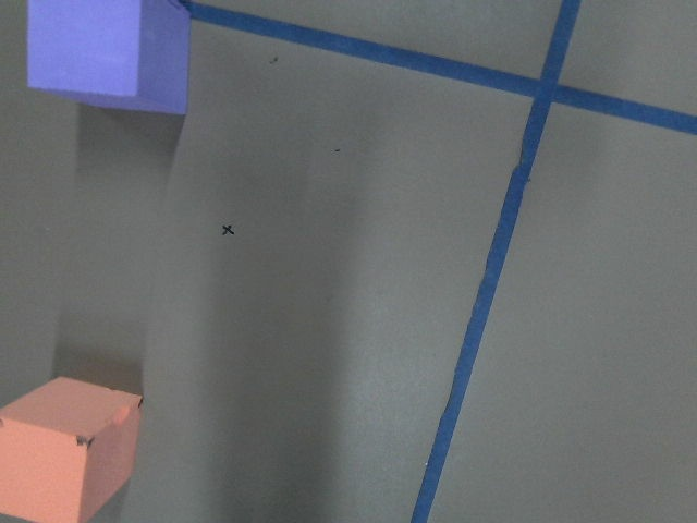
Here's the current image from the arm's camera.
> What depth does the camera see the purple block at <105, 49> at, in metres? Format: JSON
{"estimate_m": 0.25}
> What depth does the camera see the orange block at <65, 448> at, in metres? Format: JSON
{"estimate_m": 0.28}
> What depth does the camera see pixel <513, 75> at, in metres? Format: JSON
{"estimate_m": 0.29}
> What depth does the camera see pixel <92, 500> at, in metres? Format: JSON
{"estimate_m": 0.29}
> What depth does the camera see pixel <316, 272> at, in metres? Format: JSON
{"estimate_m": 0.32}
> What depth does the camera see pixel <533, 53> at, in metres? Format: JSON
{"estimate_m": 0.29}
